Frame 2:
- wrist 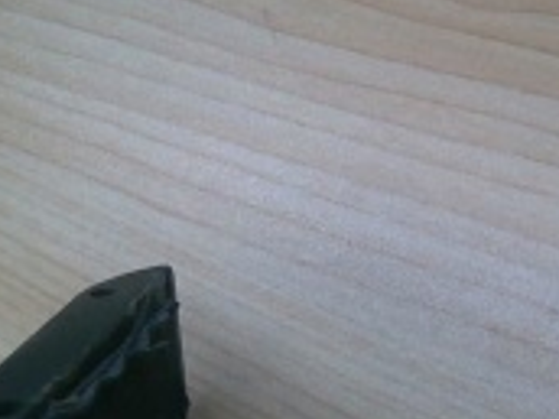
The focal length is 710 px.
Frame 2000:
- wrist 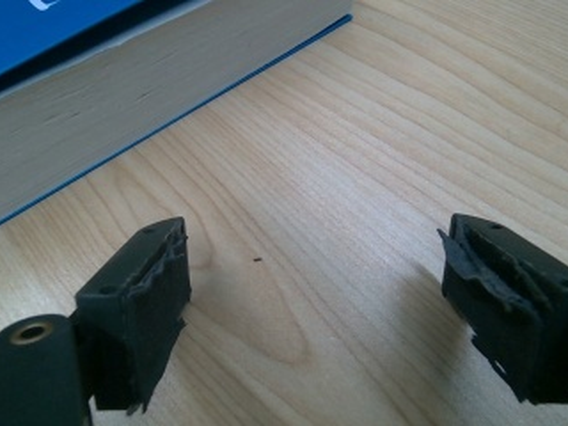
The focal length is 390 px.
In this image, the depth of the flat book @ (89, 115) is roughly 4 in.
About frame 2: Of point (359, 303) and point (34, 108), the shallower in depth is point (359, 303).
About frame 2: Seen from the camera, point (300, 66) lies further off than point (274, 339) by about 1 in.
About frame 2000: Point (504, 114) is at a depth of 5 in.
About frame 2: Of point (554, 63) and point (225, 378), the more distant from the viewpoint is point (554, 63).
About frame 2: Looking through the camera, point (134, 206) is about 5 in away.
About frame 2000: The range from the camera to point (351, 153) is 5 in.
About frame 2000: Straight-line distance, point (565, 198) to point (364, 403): 4 in.
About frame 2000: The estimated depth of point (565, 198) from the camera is 5 in.
